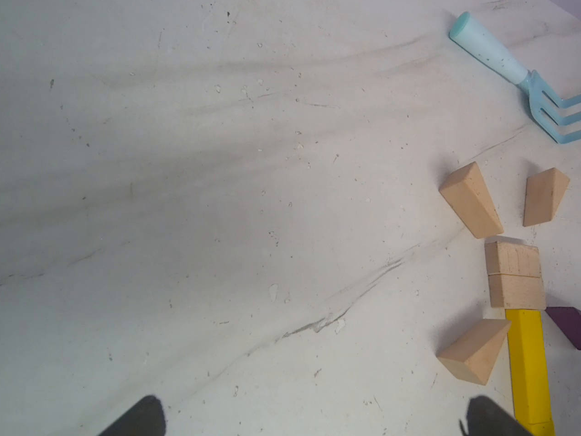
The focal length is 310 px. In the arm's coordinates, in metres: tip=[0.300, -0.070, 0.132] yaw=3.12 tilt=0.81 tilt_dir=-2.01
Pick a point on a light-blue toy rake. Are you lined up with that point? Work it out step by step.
Light-blue toy rake: at (470, 34)
Going straight down, the gripper lands at: (248, 369)
Offset right in the picture ~ 0.213 m
Offset up in the picture ~ 0.304 m
Picture right, in the arm's axes = (cos(yaw), sin(yaw)) = (cos(3.12), sin(3.12)) = (-1.000, 0.022)
Picture up, in the arm's axes = (-sin(yaw), cos(yaw)) = (-0.022, -1.000)
Move = offset right * picture right + offset up * picture up = 0.213 * (-1.000, 0.022) + 0.304 * (-0.022, -1.000) = (-0.220, -0.299) m
Target = tip + move = (0.300, -0.070) + (-0.220, -0.299) = (0.080, -0.369) m
Length of the move = sqrt((-0.220)**2 + (-0.299)**2) = 0.371 m
Lined up (within 0.02 m)? 0.371 >= 0.02, so no
